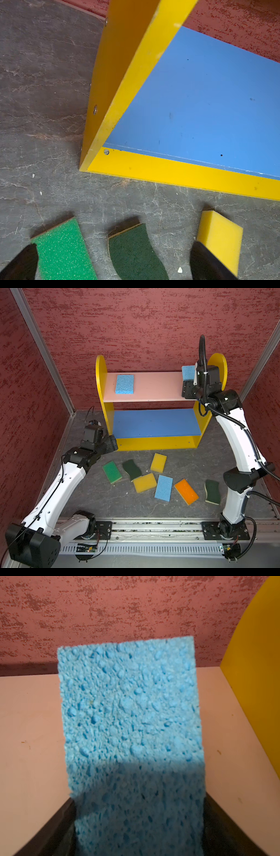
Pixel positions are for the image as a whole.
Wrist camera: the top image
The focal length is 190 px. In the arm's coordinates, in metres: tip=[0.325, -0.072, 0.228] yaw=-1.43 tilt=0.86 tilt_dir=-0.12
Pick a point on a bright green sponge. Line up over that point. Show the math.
Bright green sponge: pixel (66, 263)
Spot straight below the gripper: (76, 231)
Gap right in the image ~ -0.013 m
Gap up in the image ~ -0.039 m
Image right, in the arm's axes = (cos(yaw), sin(yaw)) = (cos(-1.43), sin(-1.43)) = (0.140, -0.990)
Image up, in the arm's axes = (-sin(yaw), cos(yaw)) = (0.990, 0.140)
Move = gap right * image right + gap up * image up = -0.013 * (0.140, -0.990) + (-0.039) * (0.990, 0.140) = (-0.040, 0.007) m
Goal = tip + move = (0.325, -0.072) + (-0.040, 0.007) = (0.285, -0.065) m
Length of the move = sqrt((-0.040)**2 + 0.007**2) = 0.041 m
Already lined up (within 0.02 m)? 0.041 >= 0.02, so no
